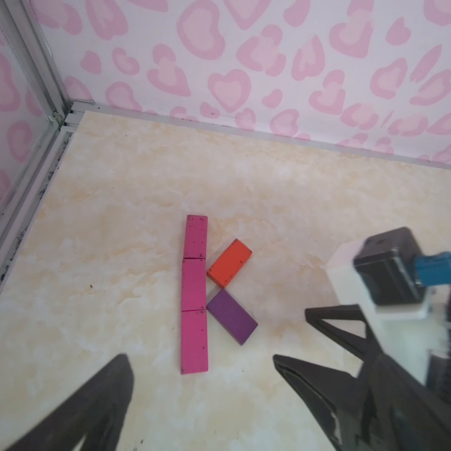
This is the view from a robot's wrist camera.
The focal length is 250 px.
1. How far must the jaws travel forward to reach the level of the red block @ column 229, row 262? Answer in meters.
0.213 meters
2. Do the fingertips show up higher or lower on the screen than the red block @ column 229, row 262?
lower
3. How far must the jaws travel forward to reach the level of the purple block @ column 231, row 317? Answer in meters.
0.158 meters
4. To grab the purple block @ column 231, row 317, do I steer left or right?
left
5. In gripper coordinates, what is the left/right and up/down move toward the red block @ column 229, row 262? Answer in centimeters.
3.0 centimeters left / 10.5 centimeters down
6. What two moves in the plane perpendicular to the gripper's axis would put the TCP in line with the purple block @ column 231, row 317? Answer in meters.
0.024 meters left / 0.140 meters down
